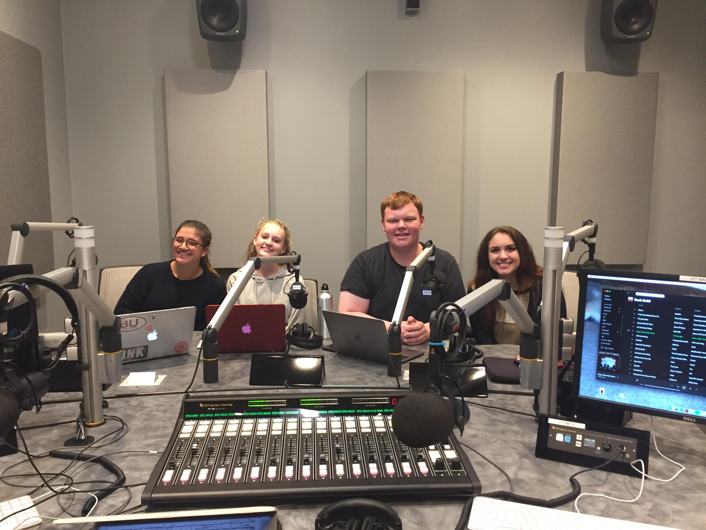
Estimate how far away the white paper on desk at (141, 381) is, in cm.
172.8
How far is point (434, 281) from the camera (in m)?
1.59
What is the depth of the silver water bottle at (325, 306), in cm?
226.6
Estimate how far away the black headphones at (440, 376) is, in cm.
101.5
